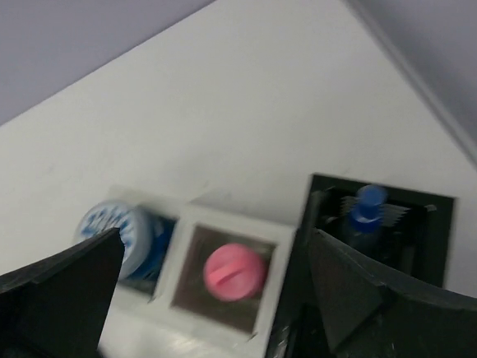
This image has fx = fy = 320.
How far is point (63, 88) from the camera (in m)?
0.580
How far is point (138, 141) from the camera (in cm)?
49.1
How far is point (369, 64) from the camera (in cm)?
42.2
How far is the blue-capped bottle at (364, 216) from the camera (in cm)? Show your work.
True span ≈ 2.6 cm
Endpoints: (350, 209), (381, 224)
Span in pixels = √((381 - 350)² + (224 - 209)²) = 34 px
Depth = focal length × true span / span in pixels = 320 × 2.6 / 34 = 24.5 cm
